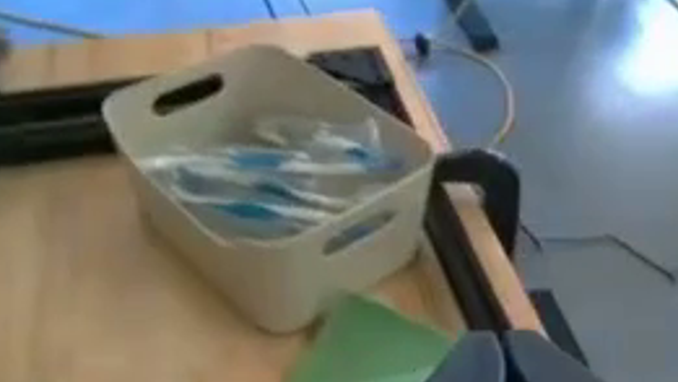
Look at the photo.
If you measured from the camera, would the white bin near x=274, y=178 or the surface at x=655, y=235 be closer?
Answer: the white bin near x=274, y=178
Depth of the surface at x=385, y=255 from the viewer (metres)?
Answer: ~0.520 metres
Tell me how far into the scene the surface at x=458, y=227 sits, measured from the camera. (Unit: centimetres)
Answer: ~55.3 centimetres
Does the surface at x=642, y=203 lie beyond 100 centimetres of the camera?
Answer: yes
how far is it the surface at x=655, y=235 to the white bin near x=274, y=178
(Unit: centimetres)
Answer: ~146.3 centimetres
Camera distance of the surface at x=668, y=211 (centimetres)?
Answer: ~186.5 centimetres
